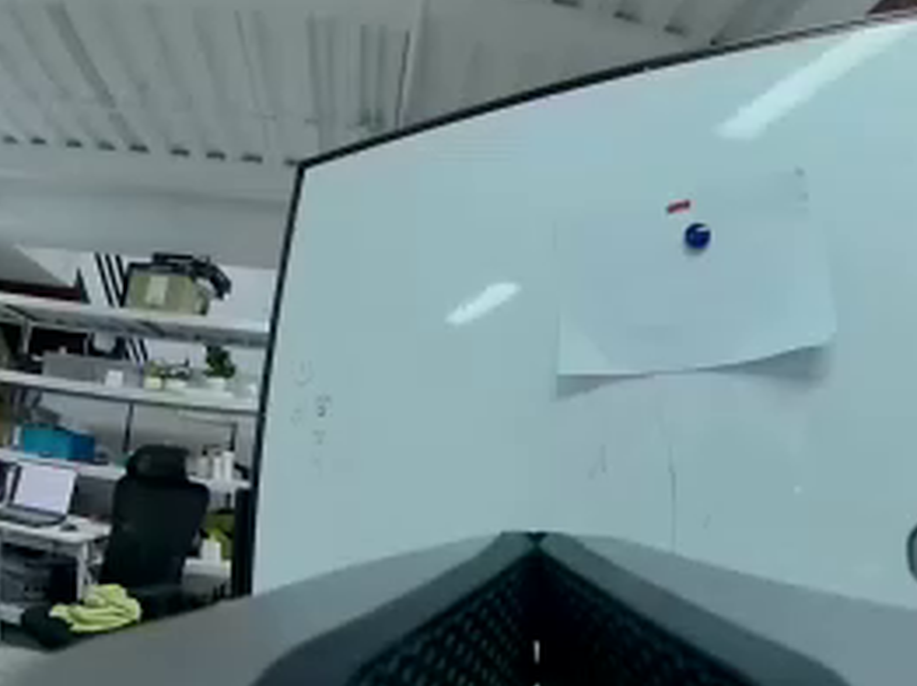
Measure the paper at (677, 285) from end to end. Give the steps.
True span ≈ 28.5 cm
Edge pixels: (563, 308), (824, 256)
Apparent span = √((824 − 563)² + (308 − 256)²) = 266 px
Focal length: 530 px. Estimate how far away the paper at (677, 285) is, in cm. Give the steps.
Distance from the camera = focal length × true span / apparent span = 530 × 28.5 / 266 = 56.8 cm
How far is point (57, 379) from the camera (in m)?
2.170
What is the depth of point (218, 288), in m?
2.699
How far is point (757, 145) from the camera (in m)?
0.563
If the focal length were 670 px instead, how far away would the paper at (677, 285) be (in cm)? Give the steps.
Distance from the camera = focal length × true span / apparent span = 670 × 28.5 / 266 = 71.8 cm
